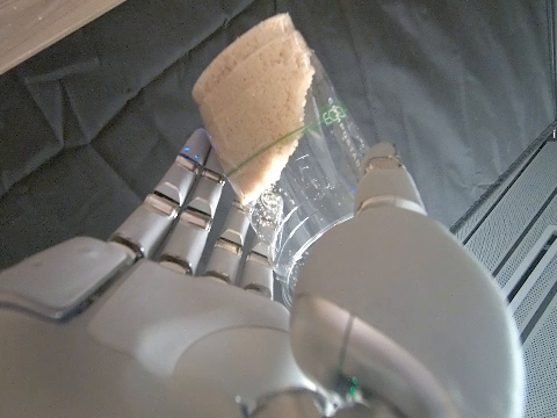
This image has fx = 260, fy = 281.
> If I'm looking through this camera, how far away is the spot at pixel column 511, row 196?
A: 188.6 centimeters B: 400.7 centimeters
A
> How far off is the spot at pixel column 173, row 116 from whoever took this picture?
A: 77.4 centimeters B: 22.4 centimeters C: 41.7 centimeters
C
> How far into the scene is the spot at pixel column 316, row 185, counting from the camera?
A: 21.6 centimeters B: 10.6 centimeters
B
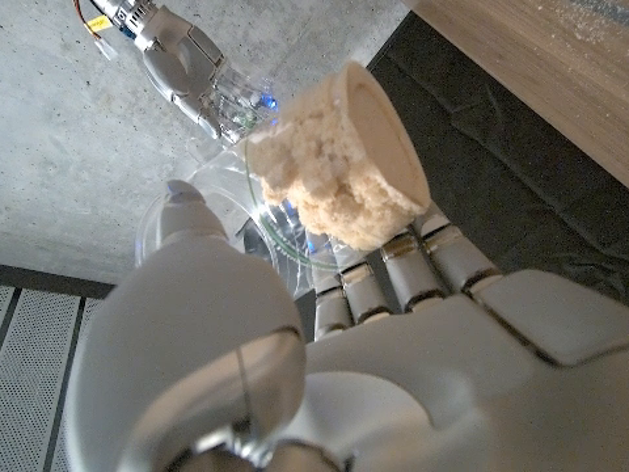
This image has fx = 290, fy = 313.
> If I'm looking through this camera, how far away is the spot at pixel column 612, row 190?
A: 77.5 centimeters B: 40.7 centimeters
B
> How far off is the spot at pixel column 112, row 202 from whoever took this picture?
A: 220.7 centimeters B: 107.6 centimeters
B
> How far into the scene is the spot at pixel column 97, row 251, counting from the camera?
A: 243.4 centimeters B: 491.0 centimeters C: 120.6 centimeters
C
